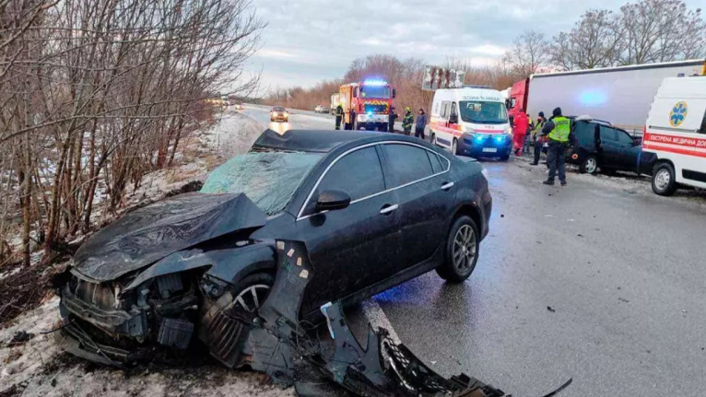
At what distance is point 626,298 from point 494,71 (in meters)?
49.3

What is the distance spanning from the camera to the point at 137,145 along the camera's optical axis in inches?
355

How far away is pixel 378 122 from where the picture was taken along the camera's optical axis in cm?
2723

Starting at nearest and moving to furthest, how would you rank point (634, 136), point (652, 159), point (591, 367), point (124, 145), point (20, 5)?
point (591, 367), point (20, 5), point (124, 145), point (652, 159), point (634, 136)

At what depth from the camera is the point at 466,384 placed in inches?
103

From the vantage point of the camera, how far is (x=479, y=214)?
5.37 meters

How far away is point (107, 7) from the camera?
6.54m

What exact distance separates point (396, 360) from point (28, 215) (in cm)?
585

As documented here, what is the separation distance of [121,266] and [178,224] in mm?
513

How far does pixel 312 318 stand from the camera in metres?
3.61

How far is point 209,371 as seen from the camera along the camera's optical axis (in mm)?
3204

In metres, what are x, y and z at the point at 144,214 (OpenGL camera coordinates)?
(-1.71, -0.13, -3.83)

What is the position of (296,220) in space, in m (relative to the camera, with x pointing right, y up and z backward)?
(-0.43, -0.17, -3.53)

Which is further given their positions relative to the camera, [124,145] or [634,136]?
[634,136]

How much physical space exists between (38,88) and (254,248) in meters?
4.71

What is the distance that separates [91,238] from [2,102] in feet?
9.69

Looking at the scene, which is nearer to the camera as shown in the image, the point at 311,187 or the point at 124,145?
the point at 311,187

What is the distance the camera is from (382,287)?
13.8 feet

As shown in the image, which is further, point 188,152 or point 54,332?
point 188,152

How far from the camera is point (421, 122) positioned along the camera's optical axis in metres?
22.2

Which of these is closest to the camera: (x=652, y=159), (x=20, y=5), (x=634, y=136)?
(x=20, y=5)

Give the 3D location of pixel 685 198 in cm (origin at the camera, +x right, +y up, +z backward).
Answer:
(769, 0, -1099)

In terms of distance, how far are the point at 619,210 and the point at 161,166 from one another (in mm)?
12036
